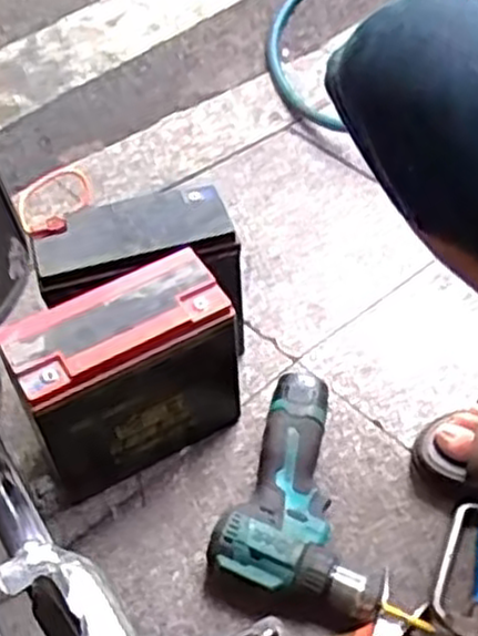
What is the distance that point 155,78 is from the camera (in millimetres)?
1226

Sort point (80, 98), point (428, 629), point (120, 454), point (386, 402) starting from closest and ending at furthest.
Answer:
point (428, 629) → point (120, 454) → point (386, 402) → point (80, 98)

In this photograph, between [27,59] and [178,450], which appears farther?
[27,59]

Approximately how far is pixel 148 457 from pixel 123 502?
0.046 m

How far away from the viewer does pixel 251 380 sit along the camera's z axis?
2.700 ft

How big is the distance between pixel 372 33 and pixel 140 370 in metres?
0.303

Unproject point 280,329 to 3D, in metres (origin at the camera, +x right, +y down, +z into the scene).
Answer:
(0.043, 0.013, 0.860)

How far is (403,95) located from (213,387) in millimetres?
323

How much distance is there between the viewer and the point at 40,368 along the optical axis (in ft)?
2.060

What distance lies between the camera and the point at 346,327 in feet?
2.865

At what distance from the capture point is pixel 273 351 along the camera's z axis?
0.843 metres

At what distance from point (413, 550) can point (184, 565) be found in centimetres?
19.6

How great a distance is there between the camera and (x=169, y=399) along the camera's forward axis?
0.708 m

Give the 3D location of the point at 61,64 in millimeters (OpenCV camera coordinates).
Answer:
(-258, -366, 1225)

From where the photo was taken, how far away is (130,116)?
1166mm

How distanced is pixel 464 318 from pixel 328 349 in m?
0.158

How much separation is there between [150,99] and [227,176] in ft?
0.761

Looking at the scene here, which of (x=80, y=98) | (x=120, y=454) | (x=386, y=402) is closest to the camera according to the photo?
(x=120, y=454)

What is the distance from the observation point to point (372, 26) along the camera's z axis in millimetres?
533

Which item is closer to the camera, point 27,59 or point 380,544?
point 380,544

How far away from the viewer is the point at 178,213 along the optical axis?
0.728 meters

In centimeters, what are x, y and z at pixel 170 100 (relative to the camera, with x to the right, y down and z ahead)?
(-9.8, -30.9, 119.9)

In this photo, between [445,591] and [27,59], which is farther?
[27,59]
